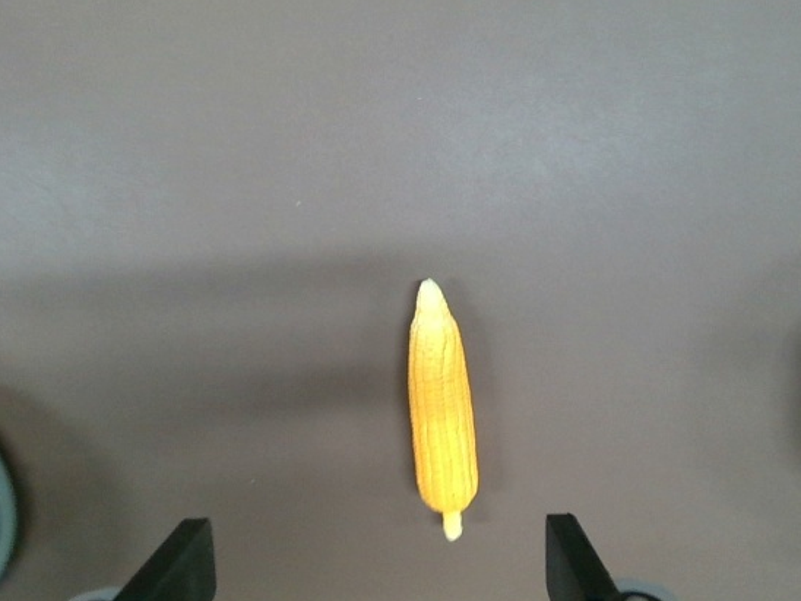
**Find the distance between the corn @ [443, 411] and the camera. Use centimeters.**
42.6

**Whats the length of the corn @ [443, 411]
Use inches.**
8.6

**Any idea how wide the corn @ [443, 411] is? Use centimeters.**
4.8

